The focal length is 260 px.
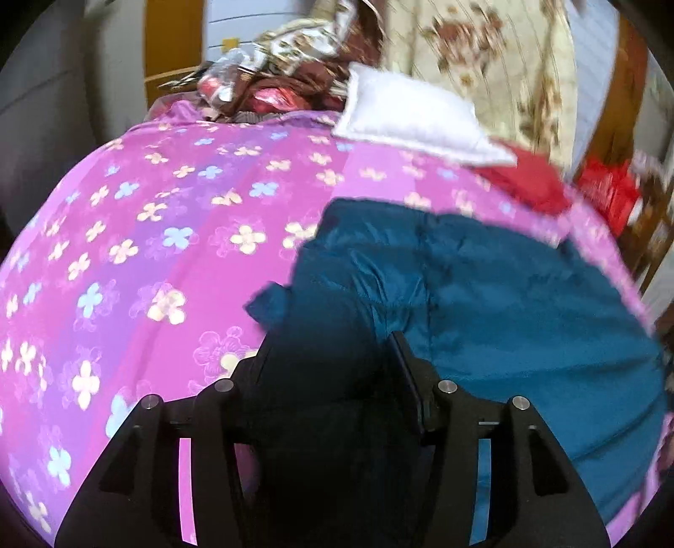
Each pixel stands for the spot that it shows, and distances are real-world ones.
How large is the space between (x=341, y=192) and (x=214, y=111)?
0.546m

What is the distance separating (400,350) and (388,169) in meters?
0.372

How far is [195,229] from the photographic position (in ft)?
0.833

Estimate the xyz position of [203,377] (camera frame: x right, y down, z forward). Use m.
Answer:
(-0.093, 0.072, 0.158)

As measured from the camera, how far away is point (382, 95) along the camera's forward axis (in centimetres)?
52.1

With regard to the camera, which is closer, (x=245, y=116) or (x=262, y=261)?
(x=262, y=261)

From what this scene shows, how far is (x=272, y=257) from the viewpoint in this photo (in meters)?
0.242

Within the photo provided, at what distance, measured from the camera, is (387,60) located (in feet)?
1.909

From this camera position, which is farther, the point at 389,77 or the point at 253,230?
the point at 389,77

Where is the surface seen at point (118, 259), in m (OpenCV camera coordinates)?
(-0.237, -0.018, 0.211)

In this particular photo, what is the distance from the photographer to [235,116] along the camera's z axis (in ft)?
1.884

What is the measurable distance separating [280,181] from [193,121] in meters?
0.420

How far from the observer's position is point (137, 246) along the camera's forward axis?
22.7 cm

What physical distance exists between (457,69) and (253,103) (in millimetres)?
642

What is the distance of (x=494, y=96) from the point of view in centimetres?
62.6

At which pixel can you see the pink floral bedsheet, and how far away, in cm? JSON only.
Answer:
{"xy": [169, 219], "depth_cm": 26.0}

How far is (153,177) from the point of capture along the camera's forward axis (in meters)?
0.316

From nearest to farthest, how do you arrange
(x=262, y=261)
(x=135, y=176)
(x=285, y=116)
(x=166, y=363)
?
(x=166, y=363) → (x=262, y=261) → (x=135, y=176) → (x=285, y=116)
